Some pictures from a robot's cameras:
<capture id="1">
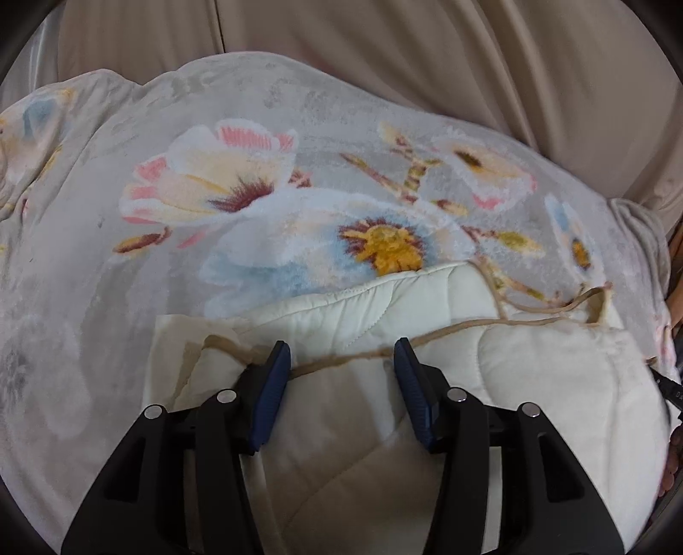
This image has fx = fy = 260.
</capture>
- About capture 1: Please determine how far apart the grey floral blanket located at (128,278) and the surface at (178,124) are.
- It comes to 214 millimeters.
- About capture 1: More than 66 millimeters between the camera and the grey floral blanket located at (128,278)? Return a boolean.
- True
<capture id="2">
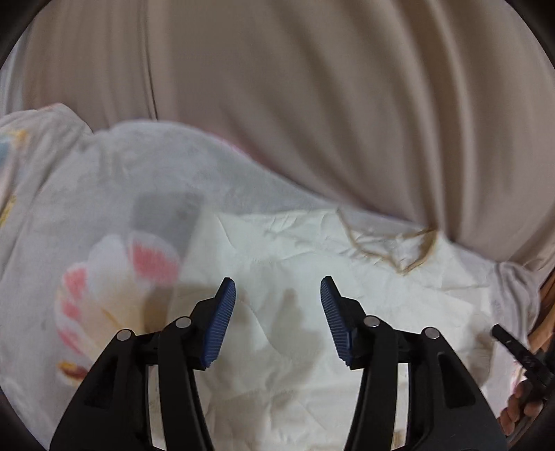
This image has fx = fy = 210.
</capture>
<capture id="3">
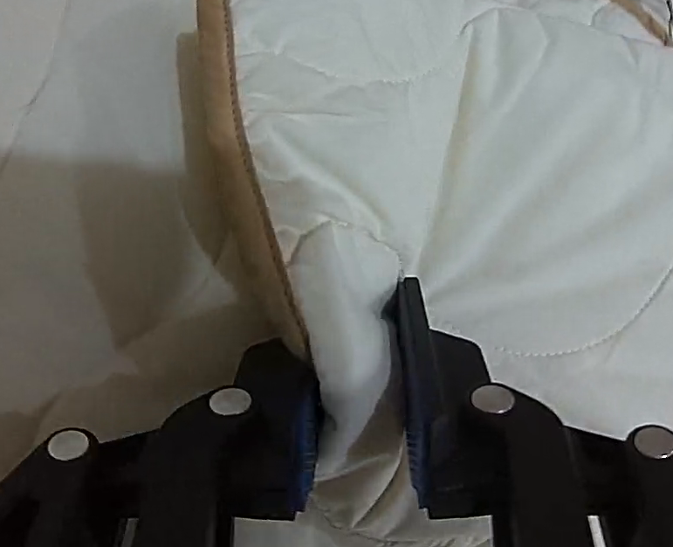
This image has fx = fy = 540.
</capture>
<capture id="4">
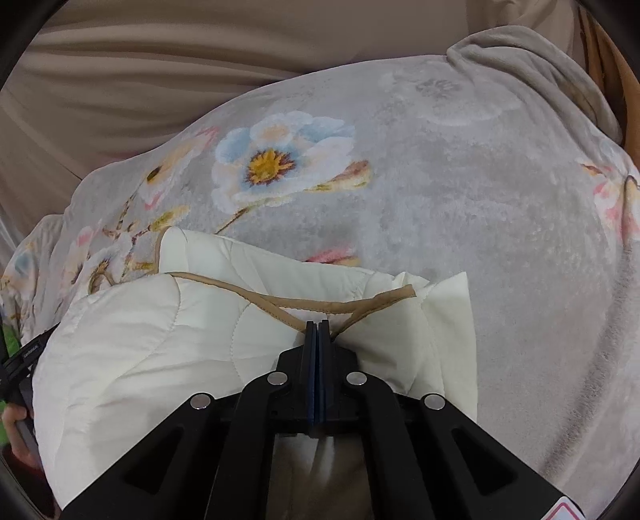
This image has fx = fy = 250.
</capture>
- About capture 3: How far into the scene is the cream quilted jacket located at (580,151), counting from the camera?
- The camera is 171 millimeters from the cream quilted jacket located at (580,151).
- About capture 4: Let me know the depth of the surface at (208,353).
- Its depth is about 130 millimeters.
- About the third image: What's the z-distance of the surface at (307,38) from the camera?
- 157 millimeters.
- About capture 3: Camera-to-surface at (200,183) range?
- Roughly 145 millimeters.
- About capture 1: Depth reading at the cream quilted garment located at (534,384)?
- Roughly 112 millimeters from the viewpoint.
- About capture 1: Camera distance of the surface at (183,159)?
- 218 millimeters.
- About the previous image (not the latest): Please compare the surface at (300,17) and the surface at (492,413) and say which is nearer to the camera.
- The surface at (492,413), by the look of it.
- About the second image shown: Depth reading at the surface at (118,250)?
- I'd say 193 millimeters.
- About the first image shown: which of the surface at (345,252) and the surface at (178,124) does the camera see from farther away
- I'd go with the surface at (178,124).
